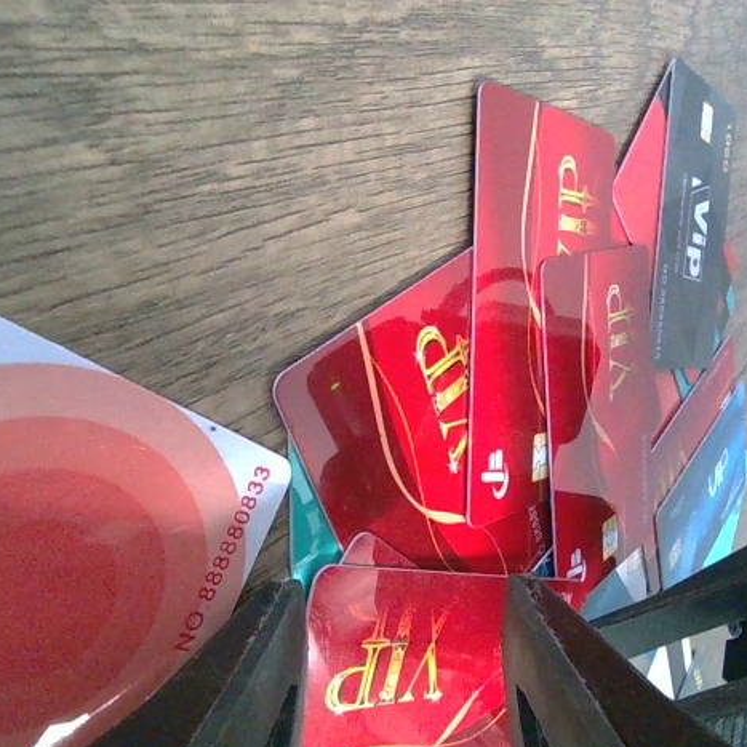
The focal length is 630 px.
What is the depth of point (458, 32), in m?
0.11
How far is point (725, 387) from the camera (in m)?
0.23
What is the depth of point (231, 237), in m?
0.08
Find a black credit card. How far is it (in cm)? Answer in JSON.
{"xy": [691, 271], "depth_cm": 19.4}
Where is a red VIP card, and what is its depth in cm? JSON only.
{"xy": [371, 407], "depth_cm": 10.3}
